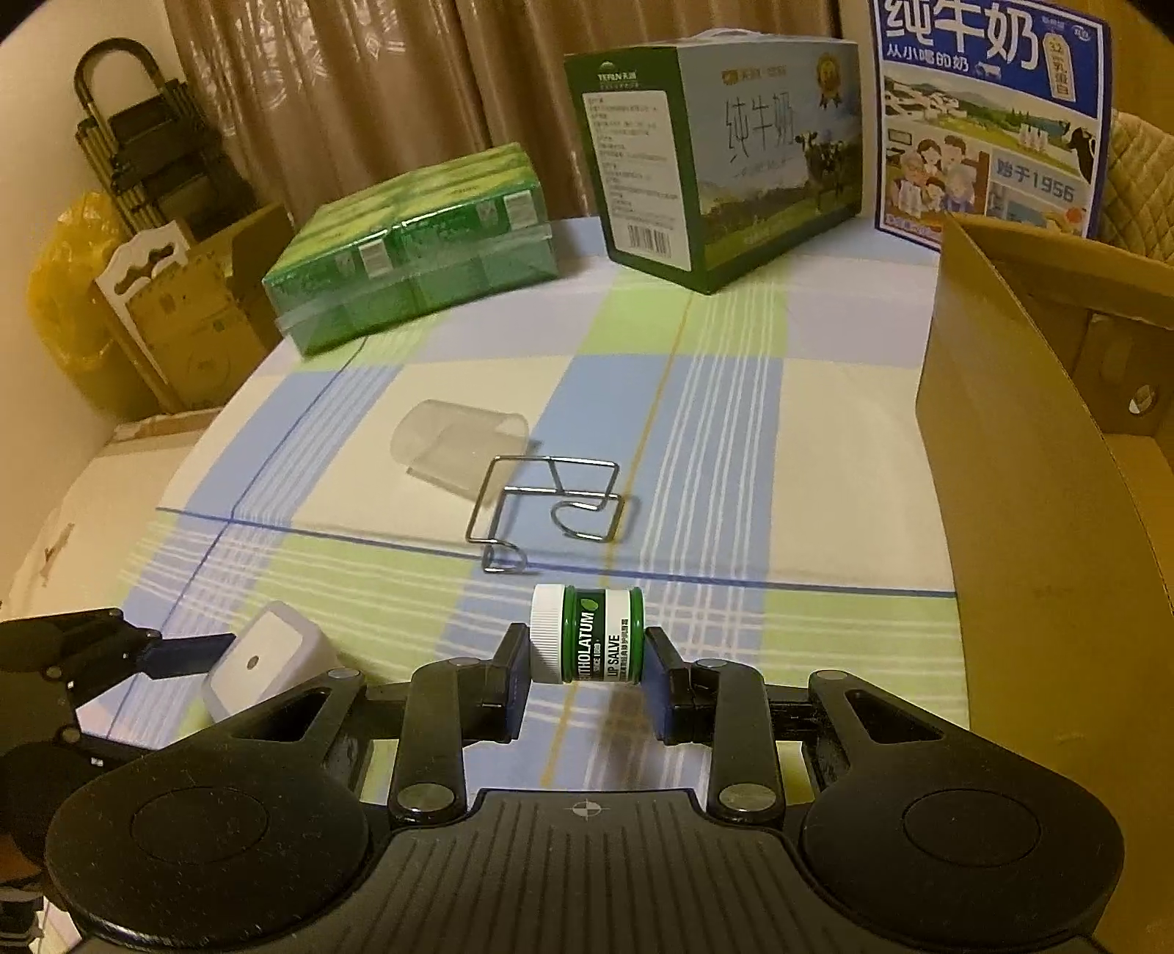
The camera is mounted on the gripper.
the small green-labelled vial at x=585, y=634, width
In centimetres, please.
Approximately 2.8 cm.
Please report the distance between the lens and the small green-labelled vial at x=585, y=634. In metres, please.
0.137 m.
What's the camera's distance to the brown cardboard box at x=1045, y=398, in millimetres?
121 mm or so.
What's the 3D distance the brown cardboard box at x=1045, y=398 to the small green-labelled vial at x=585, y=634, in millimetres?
Just about 155 mm.
